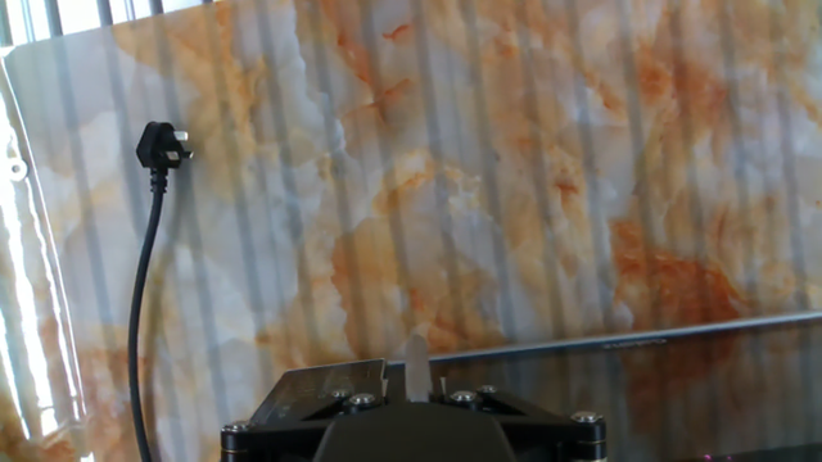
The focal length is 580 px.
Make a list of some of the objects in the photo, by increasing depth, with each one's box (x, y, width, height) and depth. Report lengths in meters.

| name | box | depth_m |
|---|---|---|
| black power plug | [136, 122, 55, 47] | 0.435 |
| black glass cooktop | [432, 322, 390, 140] | 0.483 |

